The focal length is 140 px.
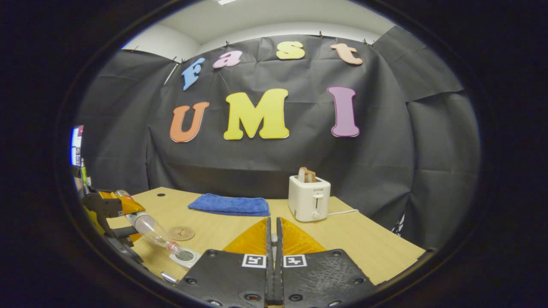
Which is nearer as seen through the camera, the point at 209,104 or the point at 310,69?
the point at 310,69

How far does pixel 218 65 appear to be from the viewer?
74.1cm

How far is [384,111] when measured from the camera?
497mm

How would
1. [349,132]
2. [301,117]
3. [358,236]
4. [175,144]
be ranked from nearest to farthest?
1. [358,236]
2. [349,132]
3. [301,117]
4. [175,144]

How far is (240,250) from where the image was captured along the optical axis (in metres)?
0.075

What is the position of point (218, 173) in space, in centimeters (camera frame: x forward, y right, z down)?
(66.5, -29.7, 9.6)

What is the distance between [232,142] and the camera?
2.196ft

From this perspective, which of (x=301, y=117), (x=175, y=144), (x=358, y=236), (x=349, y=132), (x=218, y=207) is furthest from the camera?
(x=175, y=144)

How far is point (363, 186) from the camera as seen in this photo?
55.3 centimetres

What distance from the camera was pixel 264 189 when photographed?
2.154 ft

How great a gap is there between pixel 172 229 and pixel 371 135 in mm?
911

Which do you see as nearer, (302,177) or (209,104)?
(302,177)

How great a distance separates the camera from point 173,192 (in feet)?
2.081

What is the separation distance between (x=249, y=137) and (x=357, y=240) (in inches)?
25.62

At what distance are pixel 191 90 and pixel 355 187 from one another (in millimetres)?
1254

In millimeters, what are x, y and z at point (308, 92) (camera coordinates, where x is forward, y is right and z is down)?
(618, 172, -381)

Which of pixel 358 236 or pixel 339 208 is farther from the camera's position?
pixel 339 208

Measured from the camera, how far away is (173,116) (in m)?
0.732

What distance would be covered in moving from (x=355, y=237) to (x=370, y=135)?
0.506m

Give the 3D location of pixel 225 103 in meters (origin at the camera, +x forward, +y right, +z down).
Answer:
(0.697, -0.284, -0.353)

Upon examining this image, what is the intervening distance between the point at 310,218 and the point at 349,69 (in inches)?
35.18

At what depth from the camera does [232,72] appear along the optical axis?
28.00 inches

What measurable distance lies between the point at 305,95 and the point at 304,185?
0.509 metres
